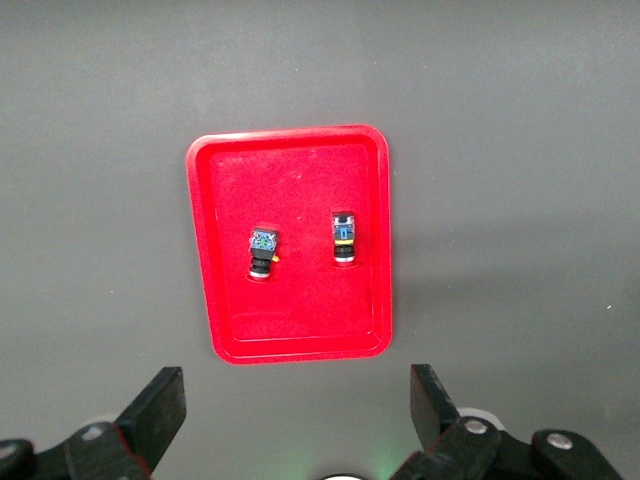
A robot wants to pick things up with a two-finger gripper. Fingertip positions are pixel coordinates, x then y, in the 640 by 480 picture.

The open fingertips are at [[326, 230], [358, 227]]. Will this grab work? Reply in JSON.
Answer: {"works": true}

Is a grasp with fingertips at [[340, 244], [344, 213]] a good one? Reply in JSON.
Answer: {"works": false, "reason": "finger_hits_object"}

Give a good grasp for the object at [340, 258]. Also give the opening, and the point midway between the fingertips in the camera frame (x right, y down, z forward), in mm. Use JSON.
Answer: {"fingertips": [[326, 242], [359, 241]], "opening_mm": 48, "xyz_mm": [28, -3, 550]}

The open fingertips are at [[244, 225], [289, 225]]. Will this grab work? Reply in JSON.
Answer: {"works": false, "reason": "slips"}

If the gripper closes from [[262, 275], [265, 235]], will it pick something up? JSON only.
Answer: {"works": false, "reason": "too_narrow"}

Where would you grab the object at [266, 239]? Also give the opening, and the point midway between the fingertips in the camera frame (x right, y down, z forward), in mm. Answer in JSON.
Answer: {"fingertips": [[245, 255], [285, 256]], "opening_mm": 59, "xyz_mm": [-83, 17, 557]}

